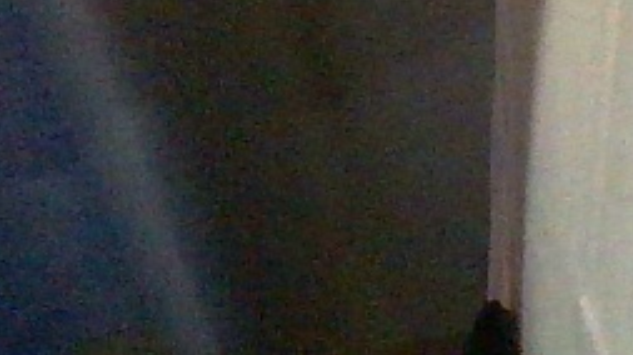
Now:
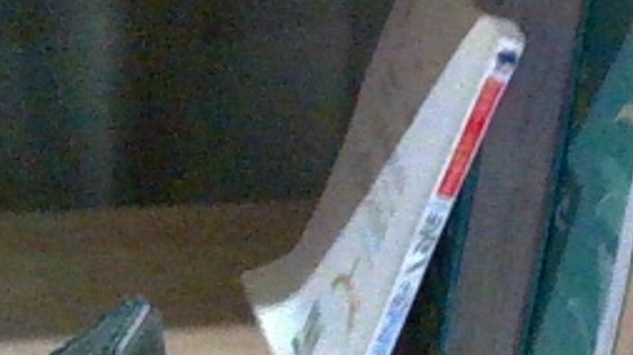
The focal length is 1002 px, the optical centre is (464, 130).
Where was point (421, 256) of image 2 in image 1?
out of view
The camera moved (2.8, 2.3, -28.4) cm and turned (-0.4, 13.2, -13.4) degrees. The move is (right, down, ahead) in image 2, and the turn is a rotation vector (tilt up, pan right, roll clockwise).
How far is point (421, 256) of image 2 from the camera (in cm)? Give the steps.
In image 1: out of view, so can't triangulate
Depth by eye ≈ 35.4 cm
